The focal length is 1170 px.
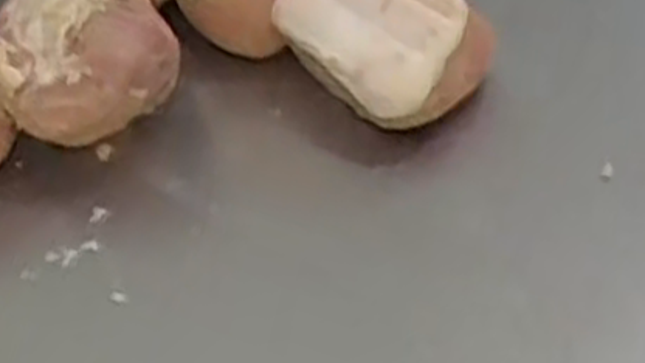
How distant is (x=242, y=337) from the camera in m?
0.74

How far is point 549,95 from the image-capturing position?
0.80 m

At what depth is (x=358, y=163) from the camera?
83.0 centimetres

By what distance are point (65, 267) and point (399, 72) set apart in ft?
0.84

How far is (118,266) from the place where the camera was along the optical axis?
793 mm

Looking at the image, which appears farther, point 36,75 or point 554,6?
point 554,6

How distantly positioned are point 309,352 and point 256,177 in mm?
170

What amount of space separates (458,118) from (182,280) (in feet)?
0.71

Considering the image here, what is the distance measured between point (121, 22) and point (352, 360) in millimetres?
298

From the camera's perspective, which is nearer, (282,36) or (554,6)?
(282,36)

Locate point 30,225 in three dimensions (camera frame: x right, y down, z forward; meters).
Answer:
(-0.199, 0.029, 0.830)

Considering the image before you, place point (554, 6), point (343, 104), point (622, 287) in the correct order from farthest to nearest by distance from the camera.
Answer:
point (554, 6) → point (343, 104) → point (622, 287)

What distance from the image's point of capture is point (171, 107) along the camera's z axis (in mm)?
903

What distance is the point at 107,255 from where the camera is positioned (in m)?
0.80

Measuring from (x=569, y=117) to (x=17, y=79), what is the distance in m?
0.37

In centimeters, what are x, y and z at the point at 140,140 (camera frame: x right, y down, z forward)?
(-13.3, -3.1, 88.3)

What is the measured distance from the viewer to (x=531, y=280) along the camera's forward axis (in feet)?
2.30

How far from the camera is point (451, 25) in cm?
79.0

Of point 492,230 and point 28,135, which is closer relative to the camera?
point 492,230

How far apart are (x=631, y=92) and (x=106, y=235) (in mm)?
371

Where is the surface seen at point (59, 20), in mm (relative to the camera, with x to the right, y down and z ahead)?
(-179, -110, 818)

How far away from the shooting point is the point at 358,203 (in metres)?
0.81

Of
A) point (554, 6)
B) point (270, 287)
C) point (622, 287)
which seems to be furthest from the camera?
point (554, 6)
